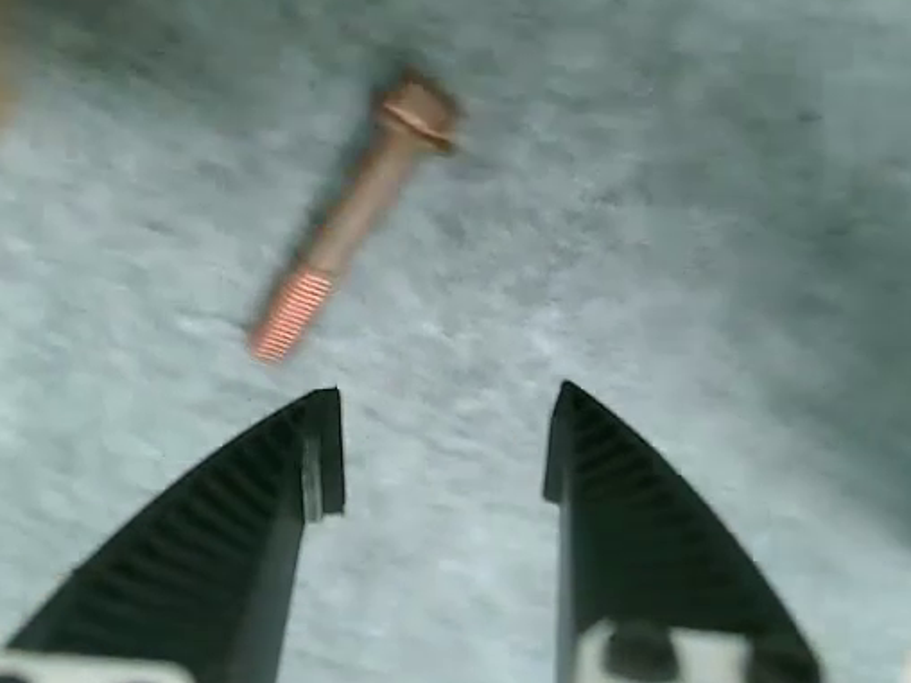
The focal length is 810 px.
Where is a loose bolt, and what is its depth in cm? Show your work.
Location: (361, 212)
Edges: (267, 310), (441, 94)
Span in the image = √((441 − 267)² + (310 − 94)²) = 277 px
Real span ≈ 6.5 cm
Depth = focal length × real span / span in the image = 810 × 6.5 / 277 = 19.0 cm
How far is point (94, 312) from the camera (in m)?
0.194
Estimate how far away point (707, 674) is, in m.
0.074
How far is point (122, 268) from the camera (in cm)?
18.9
